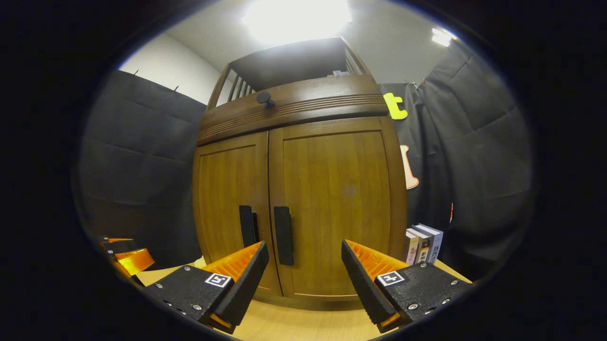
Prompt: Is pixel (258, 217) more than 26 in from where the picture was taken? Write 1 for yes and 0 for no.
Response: 0

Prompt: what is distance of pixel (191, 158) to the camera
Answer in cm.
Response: I'd say 96.1 cm.

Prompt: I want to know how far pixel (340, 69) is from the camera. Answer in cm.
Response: The depth is 58.2 cm.

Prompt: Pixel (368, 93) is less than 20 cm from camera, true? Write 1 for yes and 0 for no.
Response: 0

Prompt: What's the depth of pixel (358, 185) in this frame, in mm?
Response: Close to 272 mm.

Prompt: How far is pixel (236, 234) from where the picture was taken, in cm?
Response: The camera is 32.3 cm from pixel (236, 234).

